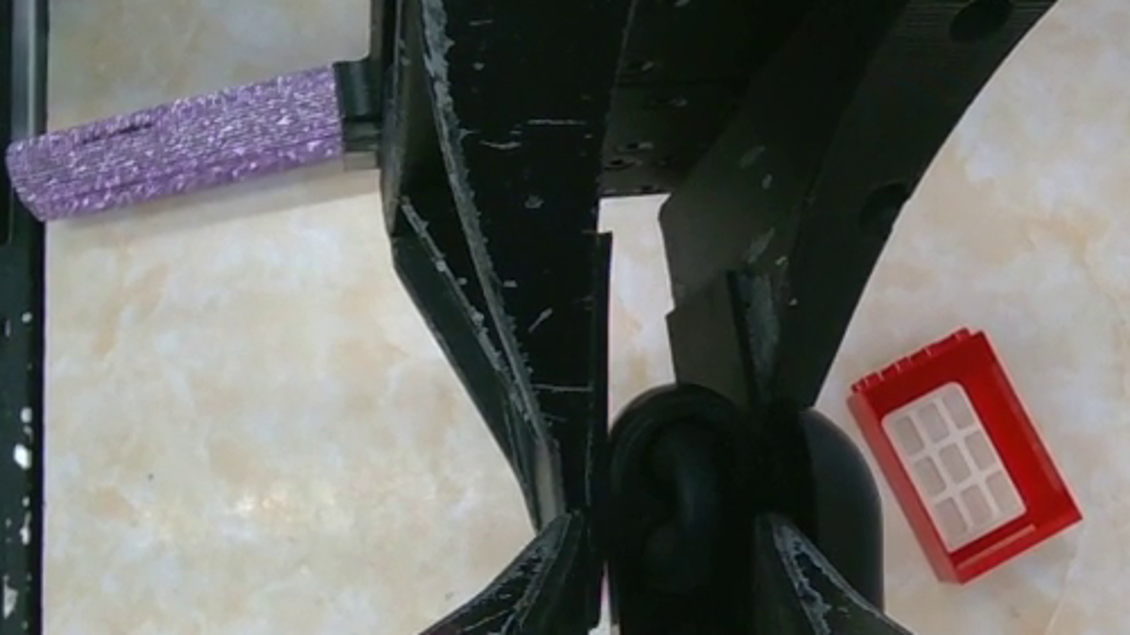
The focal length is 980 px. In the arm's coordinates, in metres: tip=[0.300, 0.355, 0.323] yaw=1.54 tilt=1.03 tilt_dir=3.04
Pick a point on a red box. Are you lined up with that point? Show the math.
Red box: pixel (948, 428)
Spot straight below the gripper: (673, 534)
Gap right in the picture ≈ 0.160 m
Gap up in the picture ≈ 0.057 m
Picture right, in the arm's axes = (cos(yaw), sin(yaw)) = (cos(1.54), sin(1.54)) = (0.031, 1.000)
Picture up, in the arm's axes = (-sin(yaw), cos(yaw)) = (-1.000, 0.031)
Move = gap right × picture right + gap up × picture up = 0.160 × (0.031, 1.000) + 0.057 × (-1.000, 0.031) = (-0.052, 0.162) m
New position = tip + move = (0.300, 0.355) + (-0.052, 0.162) = (0.248, 0.517) m
Distance to move = √((-0.052)² + 0.162²) = 0.170 m
Lined up (within 0.02 m)? 0.170 ≥ 0.02, so no
